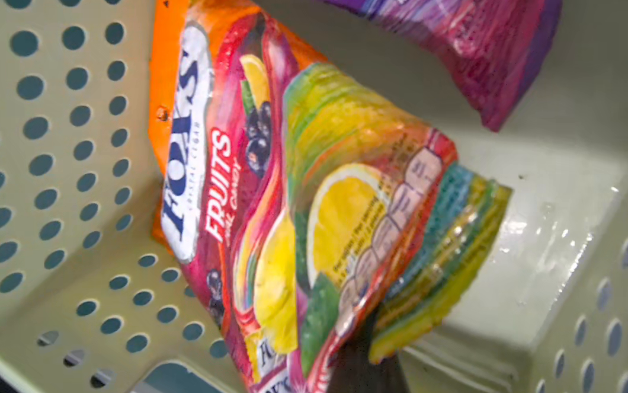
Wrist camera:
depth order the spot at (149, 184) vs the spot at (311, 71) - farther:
The spot at (149, 184).
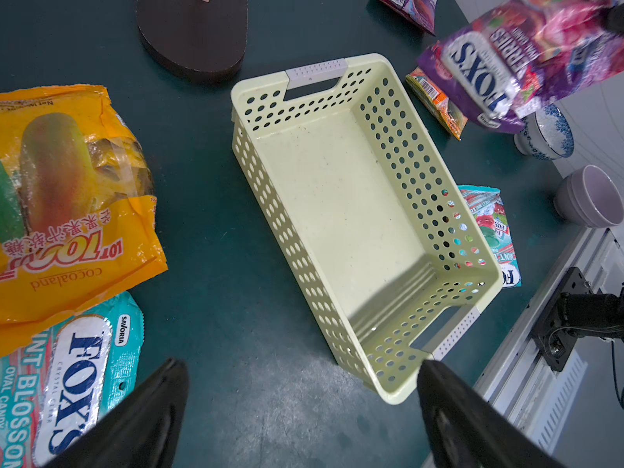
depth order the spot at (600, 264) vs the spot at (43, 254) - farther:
The spot at (600, 264).
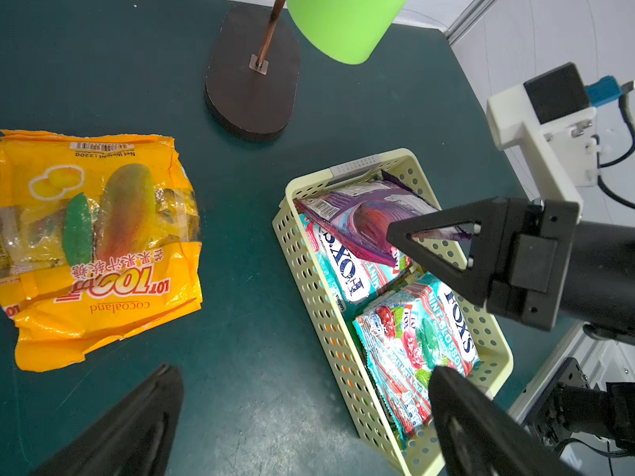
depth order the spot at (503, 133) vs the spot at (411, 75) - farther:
The spot at (411, 75).
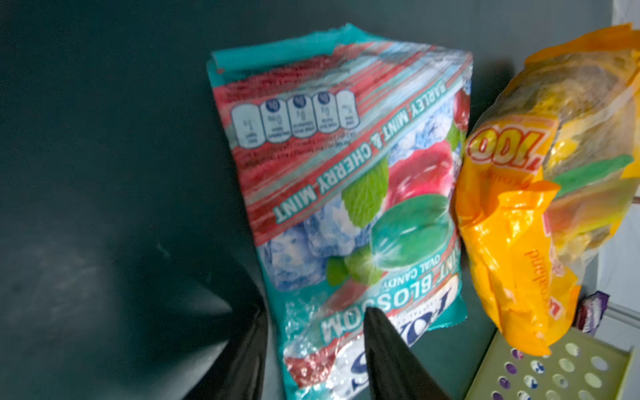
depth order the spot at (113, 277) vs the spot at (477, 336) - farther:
The spot at (477, 336).
